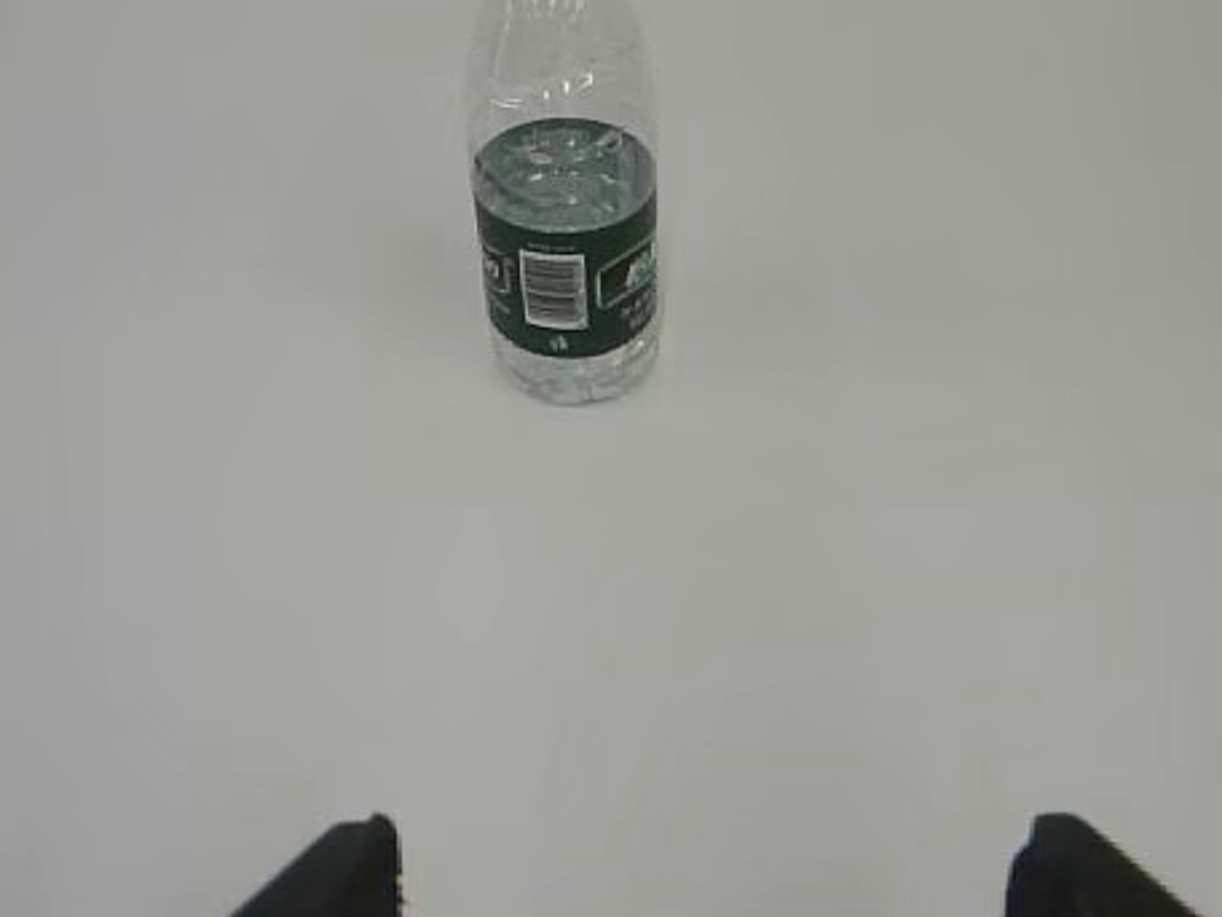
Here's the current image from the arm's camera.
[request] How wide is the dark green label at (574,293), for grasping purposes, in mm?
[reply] Approximately 56 millimeters.
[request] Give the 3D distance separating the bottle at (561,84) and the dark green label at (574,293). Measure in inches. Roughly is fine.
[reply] Just about 3 inches.
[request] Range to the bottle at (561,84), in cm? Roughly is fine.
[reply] Close to 39 centimeters.
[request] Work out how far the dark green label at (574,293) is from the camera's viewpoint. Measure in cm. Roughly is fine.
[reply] About 43 centimeters.
